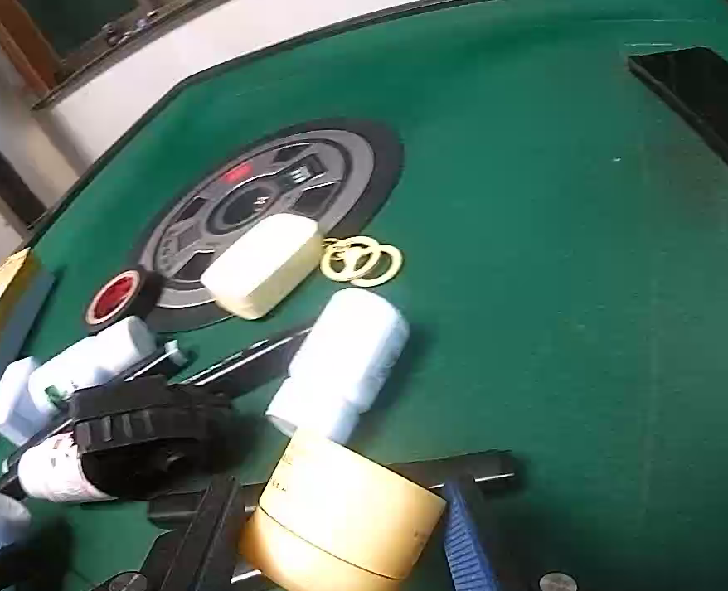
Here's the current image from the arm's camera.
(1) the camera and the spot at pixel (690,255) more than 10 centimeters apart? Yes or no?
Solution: Yes.
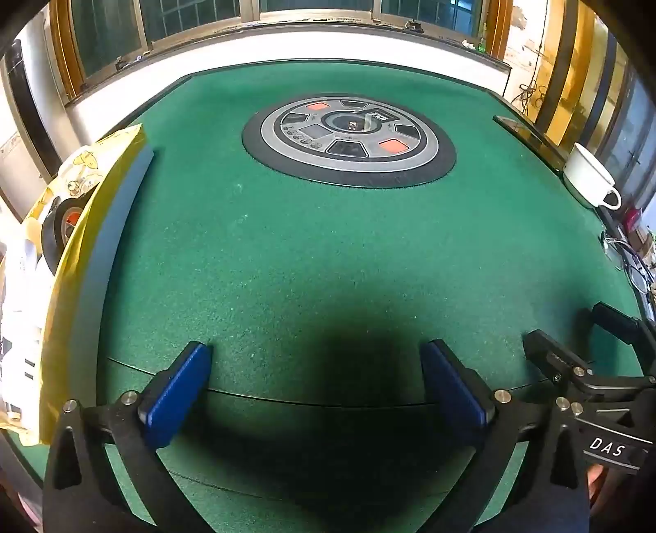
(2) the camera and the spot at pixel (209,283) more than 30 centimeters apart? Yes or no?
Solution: No.
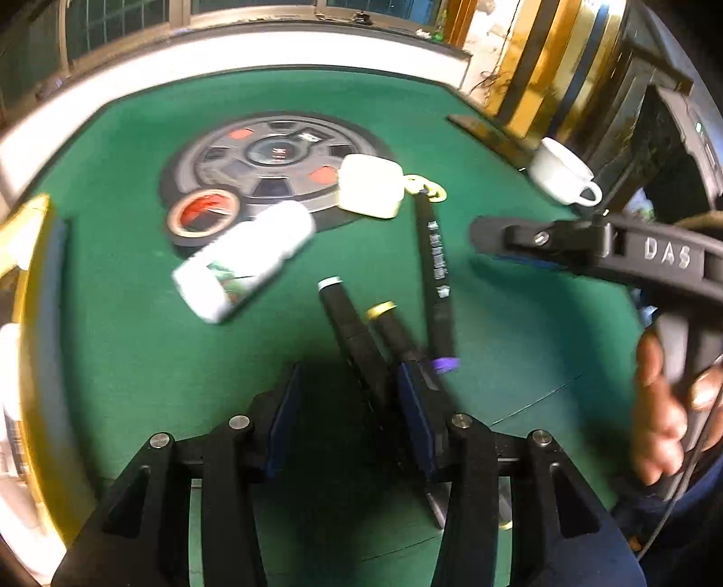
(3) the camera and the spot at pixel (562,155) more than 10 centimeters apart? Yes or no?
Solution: Yes.
